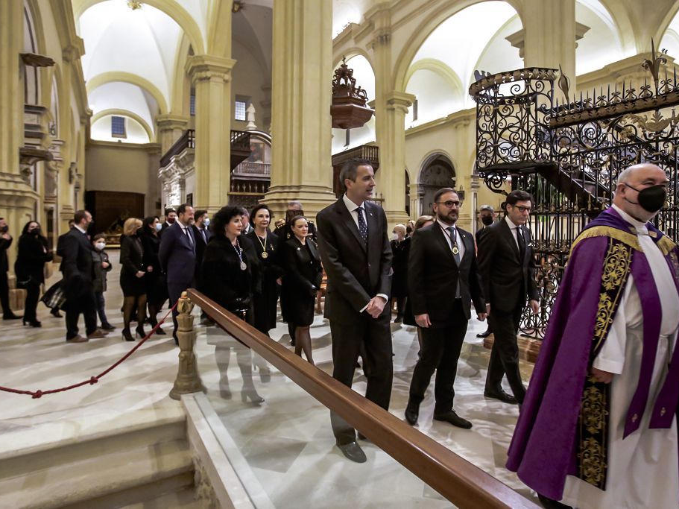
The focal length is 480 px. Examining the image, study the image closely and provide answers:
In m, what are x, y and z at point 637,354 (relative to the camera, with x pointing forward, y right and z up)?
(2.00, 1.27, -0.42)

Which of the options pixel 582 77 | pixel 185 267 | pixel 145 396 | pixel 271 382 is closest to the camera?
pixel 271 382

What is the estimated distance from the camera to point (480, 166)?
18.7ft

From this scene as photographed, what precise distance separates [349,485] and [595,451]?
111cm

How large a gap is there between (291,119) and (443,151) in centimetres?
1408

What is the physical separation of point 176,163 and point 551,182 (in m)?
15.9

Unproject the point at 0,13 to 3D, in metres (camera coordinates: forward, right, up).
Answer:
(7.11, -5.01, 3.56)

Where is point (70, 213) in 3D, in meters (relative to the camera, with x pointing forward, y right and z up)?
(16.13, -9.03, 1.38)

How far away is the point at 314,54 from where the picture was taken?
764cm

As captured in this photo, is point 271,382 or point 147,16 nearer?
point 271,382

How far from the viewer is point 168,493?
331 cm

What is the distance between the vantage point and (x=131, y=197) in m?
29.7

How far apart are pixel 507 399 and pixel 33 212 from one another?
357 inches

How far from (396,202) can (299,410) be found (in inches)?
571

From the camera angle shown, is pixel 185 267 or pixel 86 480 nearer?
pixel 86 480

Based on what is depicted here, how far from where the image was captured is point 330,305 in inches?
116

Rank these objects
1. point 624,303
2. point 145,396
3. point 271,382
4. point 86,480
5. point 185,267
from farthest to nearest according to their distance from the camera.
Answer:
point 185,267 > point 145,396 > point 86,480 > point 271,382 > point 624,303

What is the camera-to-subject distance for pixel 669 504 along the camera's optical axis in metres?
2.01

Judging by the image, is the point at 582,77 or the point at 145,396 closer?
the point at 145,396

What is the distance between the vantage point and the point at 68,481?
3066 millimetres

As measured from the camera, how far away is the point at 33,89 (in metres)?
10.1

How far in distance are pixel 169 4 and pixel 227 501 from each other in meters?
16.1

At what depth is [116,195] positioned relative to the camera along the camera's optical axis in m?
29.3
